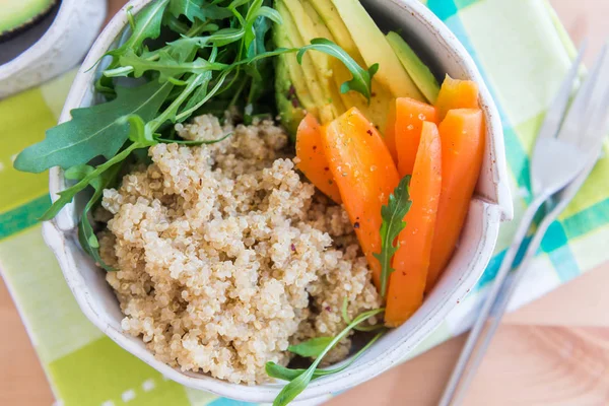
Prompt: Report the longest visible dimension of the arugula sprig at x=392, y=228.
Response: 4cm

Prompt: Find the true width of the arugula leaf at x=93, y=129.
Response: 2cm

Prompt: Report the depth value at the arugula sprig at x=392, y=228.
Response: 27cm

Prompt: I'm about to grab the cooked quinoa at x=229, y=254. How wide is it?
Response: 8cm

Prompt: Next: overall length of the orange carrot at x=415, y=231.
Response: 7cm

